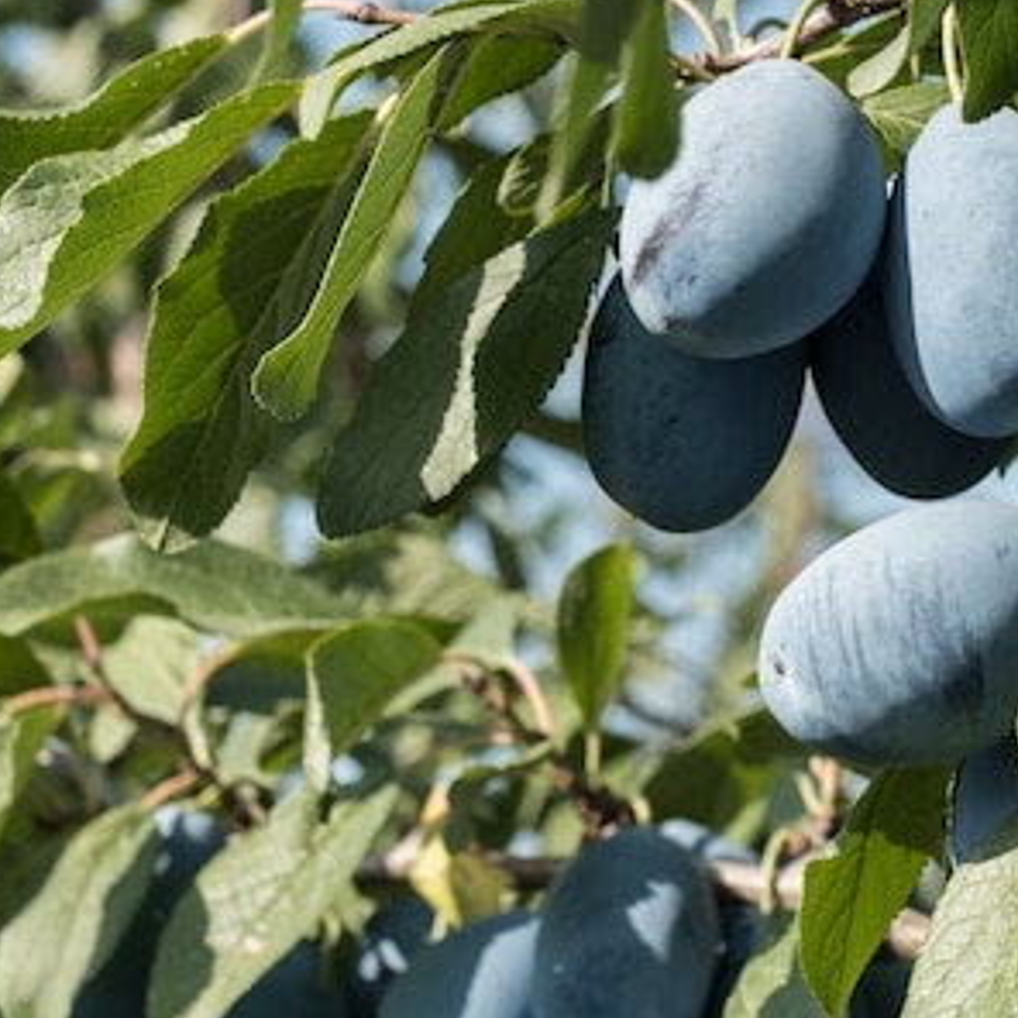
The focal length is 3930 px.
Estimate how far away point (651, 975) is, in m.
0.65
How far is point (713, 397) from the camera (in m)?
0.54
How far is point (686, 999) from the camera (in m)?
0.66
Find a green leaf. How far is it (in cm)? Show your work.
Pixel: (232, 331)
Edges: (149, 538), (331, 122)
Apparent span = √((331 - 149)² + (538 - 122)²) = 454 px
True span ≈ 6.5 cm
Depth = focal length × true span / apparent span = 3930 × 6.5 / 454 = 56.3 cm
